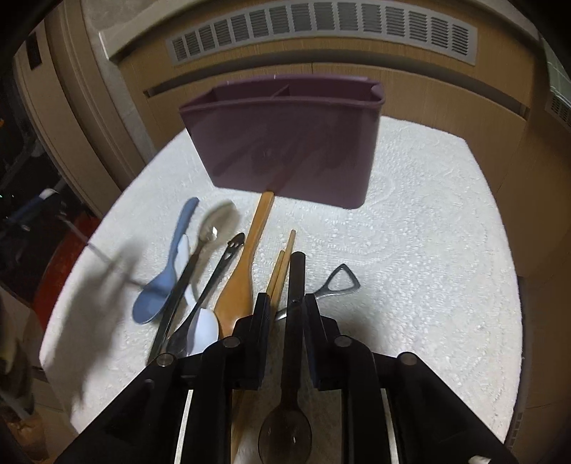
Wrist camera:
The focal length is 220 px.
true distance the dark spoon seen at <294, 303> to the white spoon seen at <205, 328> ... 66 mm
distance camera to the steel spoon seen at <213, 224> ... 211 mm
the white spoon seen at <205, 328> vs the black spoon seen at <217, 271> farther ... the black spoon
the wood spoon seen at <246, 264> range from camera ... 175 mm
